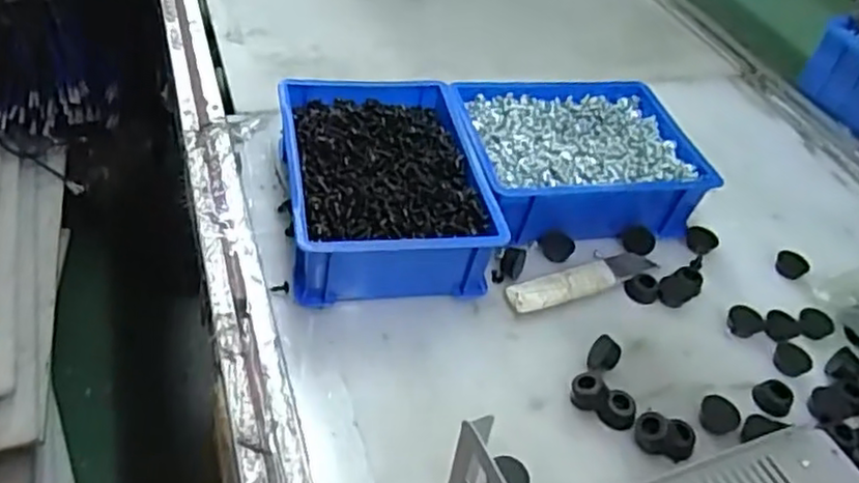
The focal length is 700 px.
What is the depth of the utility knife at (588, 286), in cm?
53.7
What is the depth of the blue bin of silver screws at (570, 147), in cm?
60.2
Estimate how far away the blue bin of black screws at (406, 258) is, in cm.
54.6
